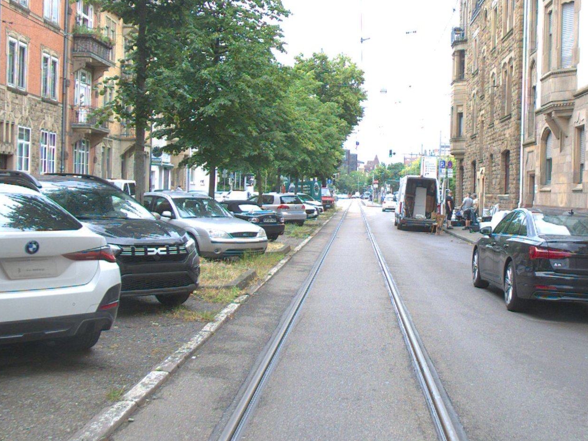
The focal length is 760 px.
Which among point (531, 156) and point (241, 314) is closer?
point (241, 314)

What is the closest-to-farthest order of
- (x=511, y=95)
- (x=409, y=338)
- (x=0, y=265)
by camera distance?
1. (x=0, y=265)
2. (x=409, y=338)
3. (x=511, y=95)

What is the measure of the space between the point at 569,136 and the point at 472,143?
21371 millimetres

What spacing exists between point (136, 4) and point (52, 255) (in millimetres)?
9407

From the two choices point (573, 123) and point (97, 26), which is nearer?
point (573, 123)

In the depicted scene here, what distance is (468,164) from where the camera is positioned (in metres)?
47.0

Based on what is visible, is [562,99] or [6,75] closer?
[562,99]

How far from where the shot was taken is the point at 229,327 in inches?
346

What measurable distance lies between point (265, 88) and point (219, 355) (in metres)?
14.1

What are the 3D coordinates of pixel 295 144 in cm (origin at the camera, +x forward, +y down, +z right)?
(3167, -301, 6)

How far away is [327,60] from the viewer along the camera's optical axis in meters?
62.0

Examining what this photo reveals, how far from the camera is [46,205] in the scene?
20.3ft

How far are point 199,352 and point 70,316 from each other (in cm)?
164

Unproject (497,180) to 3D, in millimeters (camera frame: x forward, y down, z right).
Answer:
(35856, -1800, 9778)

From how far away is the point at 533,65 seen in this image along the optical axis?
3023 cm

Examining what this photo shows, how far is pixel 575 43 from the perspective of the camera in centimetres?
2369

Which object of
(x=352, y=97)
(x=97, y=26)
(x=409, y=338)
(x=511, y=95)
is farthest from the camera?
(x=352, y=97)

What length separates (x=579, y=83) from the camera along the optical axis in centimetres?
2346

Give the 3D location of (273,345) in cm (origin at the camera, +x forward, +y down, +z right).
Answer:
(790, 123, -20)

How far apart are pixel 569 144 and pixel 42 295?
2157cm

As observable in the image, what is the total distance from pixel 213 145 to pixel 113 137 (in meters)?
29.0

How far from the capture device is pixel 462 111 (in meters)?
48.8

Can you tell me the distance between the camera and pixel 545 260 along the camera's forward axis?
983 centimetres
